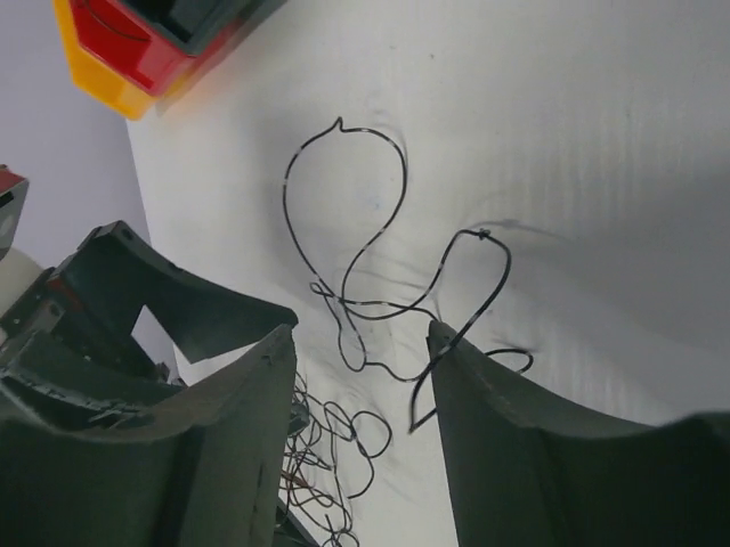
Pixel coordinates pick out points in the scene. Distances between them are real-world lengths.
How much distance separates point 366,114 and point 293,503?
0.363 meters

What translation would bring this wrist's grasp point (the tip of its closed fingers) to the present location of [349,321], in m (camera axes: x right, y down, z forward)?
(-0.008, 0.007, 0.114)

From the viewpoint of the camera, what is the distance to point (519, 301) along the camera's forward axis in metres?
0.162

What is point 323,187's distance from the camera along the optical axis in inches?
10.01

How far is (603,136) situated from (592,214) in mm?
23

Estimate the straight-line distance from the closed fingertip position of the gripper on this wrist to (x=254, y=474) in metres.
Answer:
0.066

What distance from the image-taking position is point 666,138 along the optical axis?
113mm

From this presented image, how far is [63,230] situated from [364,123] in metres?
0.695

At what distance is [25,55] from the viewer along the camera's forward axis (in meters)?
0.651

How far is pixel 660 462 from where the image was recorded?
0.038m

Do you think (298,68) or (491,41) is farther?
(298,68)

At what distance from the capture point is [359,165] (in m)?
0.221

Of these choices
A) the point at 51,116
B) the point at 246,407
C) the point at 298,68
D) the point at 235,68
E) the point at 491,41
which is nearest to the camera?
the point at 246,407

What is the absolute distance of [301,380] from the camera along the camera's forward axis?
33.5cm

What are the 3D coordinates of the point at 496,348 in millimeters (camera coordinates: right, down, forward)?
(52, 27, 176)

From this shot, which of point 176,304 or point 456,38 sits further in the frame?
point 176,304

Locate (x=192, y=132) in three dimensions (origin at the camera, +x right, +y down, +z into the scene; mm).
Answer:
(-166, -140, 422)

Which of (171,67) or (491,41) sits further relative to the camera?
(171,67)

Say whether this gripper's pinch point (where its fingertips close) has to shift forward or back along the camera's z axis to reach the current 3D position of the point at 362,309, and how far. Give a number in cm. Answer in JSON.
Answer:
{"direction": "forward", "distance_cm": 10.0}

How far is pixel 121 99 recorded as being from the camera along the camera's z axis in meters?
0.456

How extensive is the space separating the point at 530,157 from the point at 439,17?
65 mm

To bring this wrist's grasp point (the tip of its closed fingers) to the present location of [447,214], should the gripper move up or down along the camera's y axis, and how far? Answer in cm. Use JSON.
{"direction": "up", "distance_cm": 4.4}

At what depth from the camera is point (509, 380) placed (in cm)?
9.4

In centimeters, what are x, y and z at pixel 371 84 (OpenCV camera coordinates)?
(0.2, -8.9, 20.2)

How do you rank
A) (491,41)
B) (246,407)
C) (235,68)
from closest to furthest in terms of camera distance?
(246,407), (491,41), (235,68)

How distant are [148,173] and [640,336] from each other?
2.146 ft

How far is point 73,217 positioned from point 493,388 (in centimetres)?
81.0
